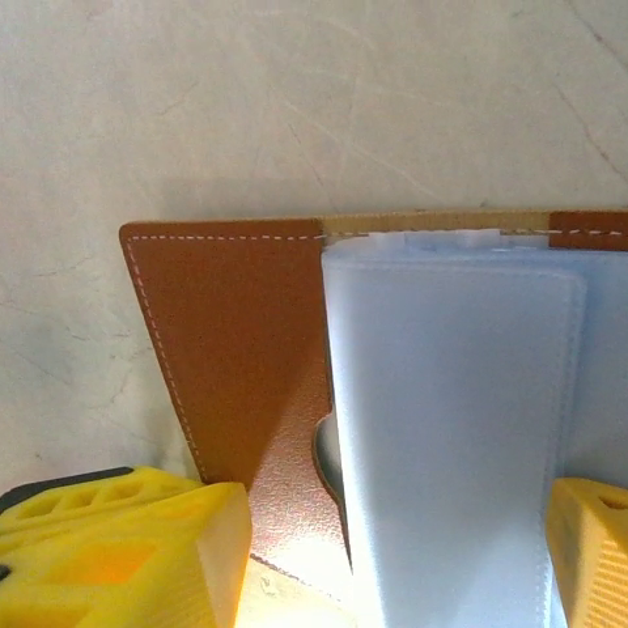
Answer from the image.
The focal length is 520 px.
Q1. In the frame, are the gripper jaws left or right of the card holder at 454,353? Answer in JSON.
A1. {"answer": "left"}

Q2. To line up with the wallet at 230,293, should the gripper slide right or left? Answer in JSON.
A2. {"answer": "left"}

